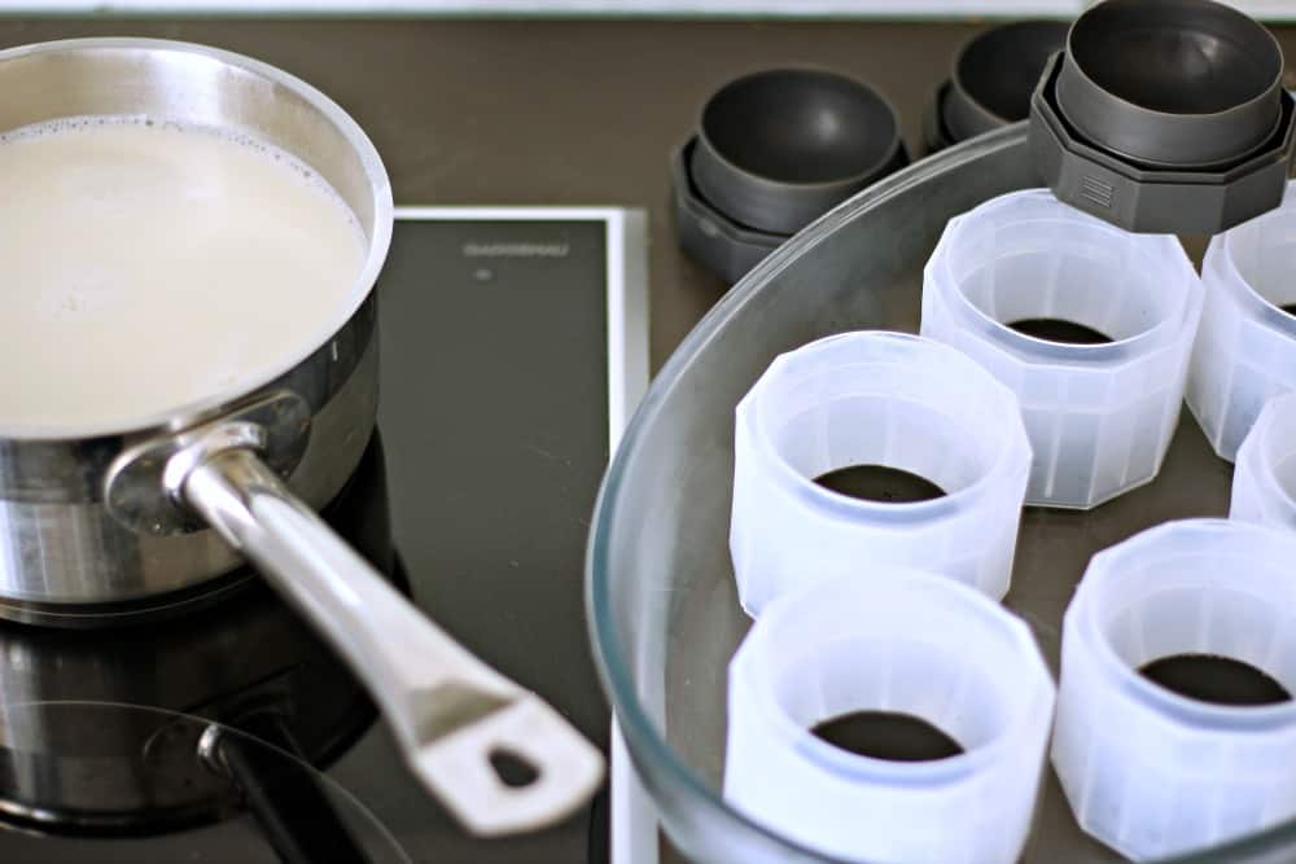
Seen from the camera, the empty mold opening near 884,417 lies at a depth of 30.9 inches.
The straight-line distance between the empty mold opening near 884,417 and the black rubber cap near 792,147 is 6.7 inches.
The spot at 827,693 and the black rubber cap near 792,147 differ in depth, and the closer of them is the spot at 827,693.
From the lens, the spot at 184,280 is about 32.3 inches away.
For the spot at 459,240 versus the spot at 684,661, closer to the camera is the spot at 684,661.
As the crow flies, the spot at 827,693 to the spot at 684,661 is 2.0 inches.
Between the spot at 459,240 and the spot at 184,280, the distance is 5.3 inches.
